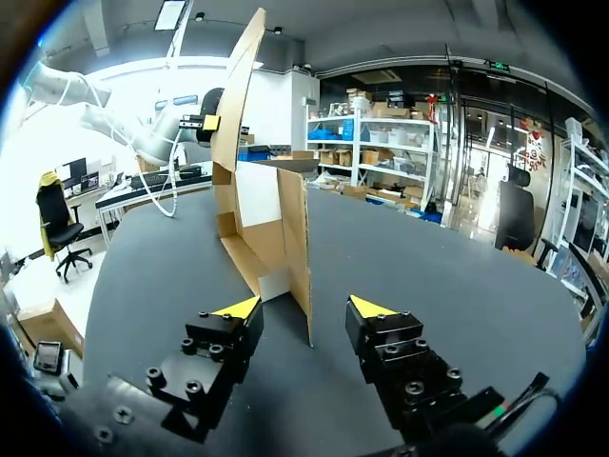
(1) Can you tell how far the spot at [298, 100] is from the camera?
Solution: About 3.29 meters.
(2) Can you tell how far the spot at [456, 152] is from the camera?
Solution: About 1.87 meters.
(3) Can you tell how far the spot at [413, 210] is from the camera?
Solution: About 2.26 meters.
(4) Can you tell how far the spot at [443, 330] is from the camera?
Solution: About 0.15 meters.
